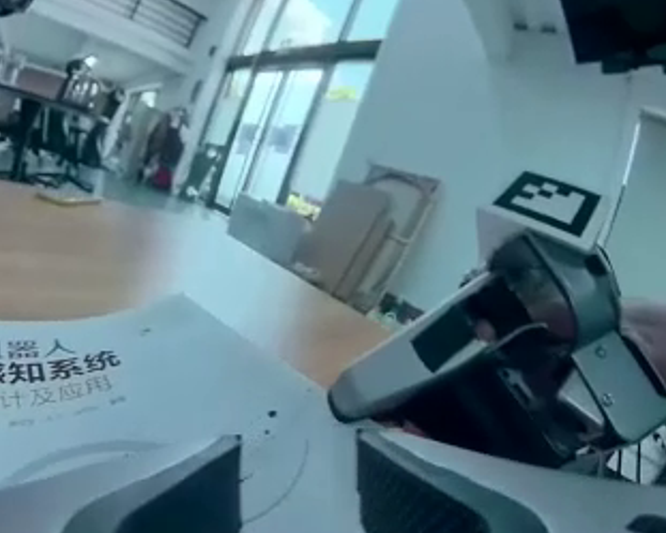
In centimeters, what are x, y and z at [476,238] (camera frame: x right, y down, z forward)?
(113.9, -22.2, 249.0)

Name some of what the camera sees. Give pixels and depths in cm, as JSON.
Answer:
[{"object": "cover", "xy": [63, 392], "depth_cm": 14.6}]

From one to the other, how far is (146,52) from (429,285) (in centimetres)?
594.4

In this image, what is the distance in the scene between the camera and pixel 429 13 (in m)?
2.764

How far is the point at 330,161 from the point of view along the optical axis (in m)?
3.614

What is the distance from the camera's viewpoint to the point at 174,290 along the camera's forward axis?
1.221 ft

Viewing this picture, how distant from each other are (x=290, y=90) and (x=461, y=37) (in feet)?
7.604

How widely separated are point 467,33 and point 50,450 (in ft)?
11.818

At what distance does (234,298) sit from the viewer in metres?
0.429

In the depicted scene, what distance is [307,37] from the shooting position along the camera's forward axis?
12.903 feet

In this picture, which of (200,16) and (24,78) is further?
(200,16)

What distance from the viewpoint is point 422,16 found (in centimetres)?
280.5

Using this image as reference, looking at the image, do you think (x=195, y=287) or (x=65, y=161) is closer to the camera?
(x=195, y=287)

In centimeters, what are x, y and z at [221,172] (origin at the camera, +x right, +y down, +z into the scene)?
(-165.8, -143.8, 459.8)

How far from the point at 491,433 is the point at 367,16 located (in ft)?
15.062

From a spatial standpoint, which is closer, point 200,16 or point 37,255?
point 37,255

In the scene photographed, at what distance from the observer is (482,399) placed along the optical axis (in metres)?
0.148

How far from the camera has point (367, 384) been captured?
15.3 cm
